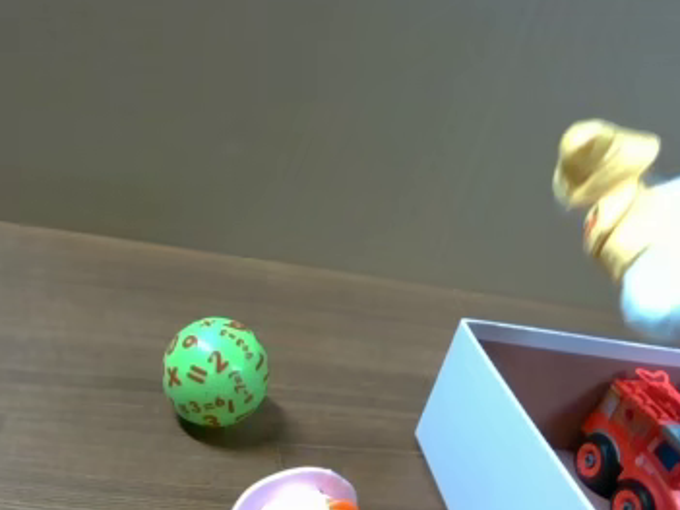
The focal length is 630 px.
How much jaw opening does the green ball require (cm)?
Answer:
5.9cm
Tell me how far into the scene the red toy truck sits, measured from the camera. [cm]
Answer:
36.4cm
How far is the green ball from me, looking through this camera (cm)?
Answer:
35.2cm
Estimate depth: the pink hat. [cm]
Answer:
29.5cm
